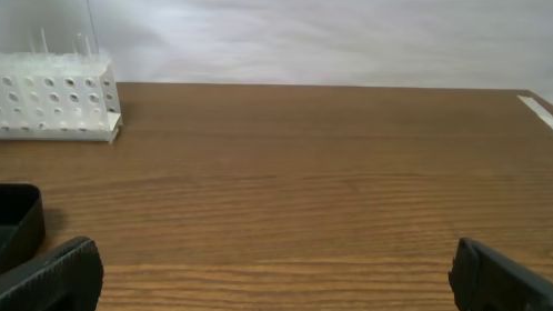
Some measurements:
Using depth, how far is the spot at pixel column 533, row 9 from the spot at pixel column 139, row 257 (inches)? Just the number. 27.5
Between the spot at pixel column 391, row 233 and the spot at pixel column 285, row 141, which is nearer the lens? spot at pixel column 391, row 233
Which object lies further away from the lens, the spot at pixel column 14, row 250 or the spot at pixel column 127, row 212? spot at pixel column 127, row 212
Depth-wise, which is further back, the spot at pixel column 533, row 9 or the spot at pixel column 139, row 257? spot at pixel column 533, row 9
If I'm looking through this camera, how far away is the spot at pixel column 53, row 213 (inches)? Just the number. 13.4
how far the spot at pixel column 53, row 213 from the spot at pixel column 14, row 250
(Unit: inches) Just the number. 3.1
